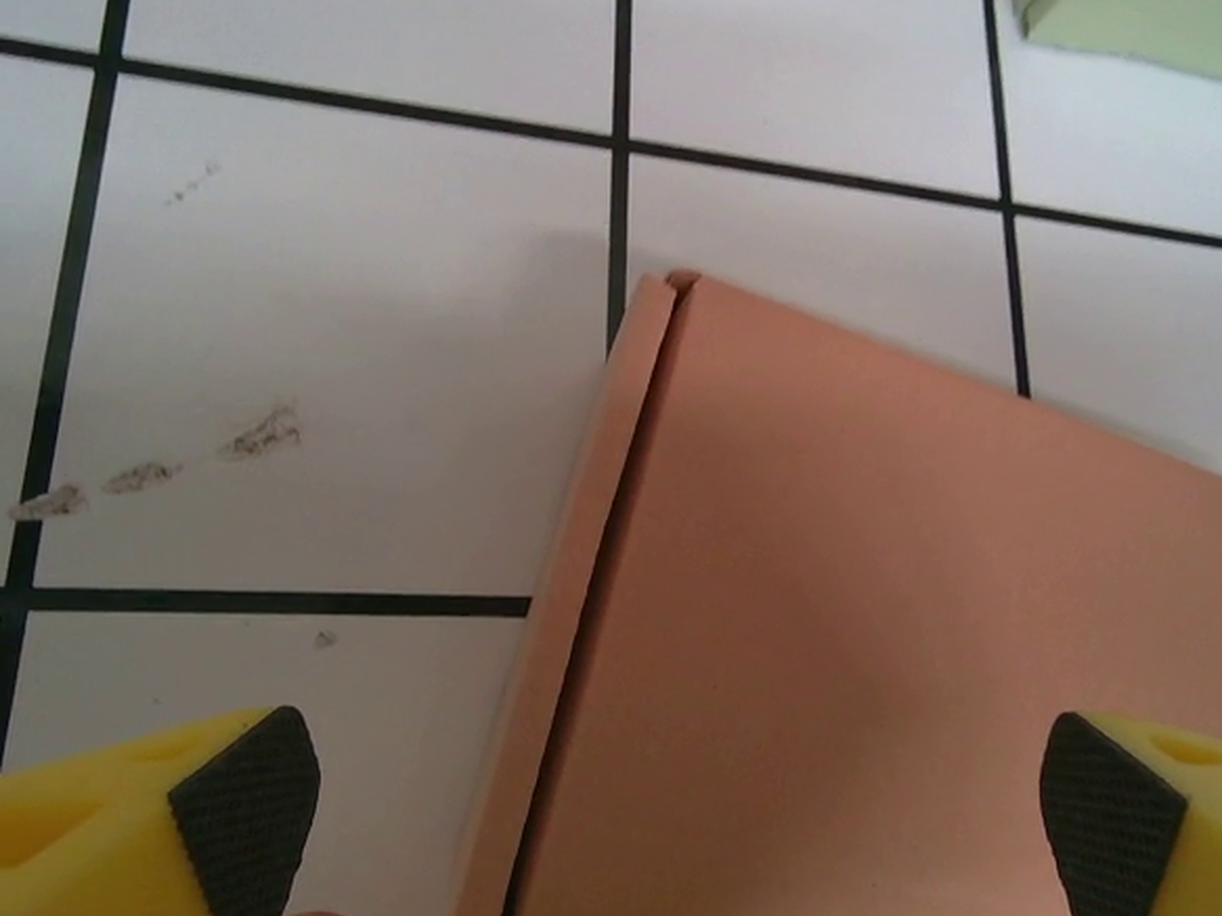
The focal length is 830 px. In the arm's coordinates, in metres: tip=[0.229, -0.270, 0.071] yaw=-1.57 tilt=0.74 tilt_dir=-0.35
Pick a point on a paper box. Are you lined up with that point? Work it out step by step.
Paper box: at (902, 634)
Where the gripper would land if lowered straight down: (621, 724)
Gap right in the picture ≈ 0.046 m
Gap up in the picture ≈ 0.013 m
Picture right, in the arm's axes = (cos(yaw), sin(yaw)) = (cos(-1.57), sin(-1.57)) = (0.001, -1.000)
Picture up, in the arm's axes = (-sin(yaw), cos(yaw)) = (1.000, 0.001)
Move = gap right · picture right + gap up · picture up = 0.046 · (0.001, -1.000) + 0.013 · (1.000, 0.001) = (0.013, -0.046) m
Target = tip + move = (0.229, -0.270) + (0.013, -0.046) = (0.242, -0.316) m
Distance to move = √(0.013² + (-0.046)²) = 0.048 m
Lined up (within 0.02 m)? 0.048 ≥ 0.02, so no
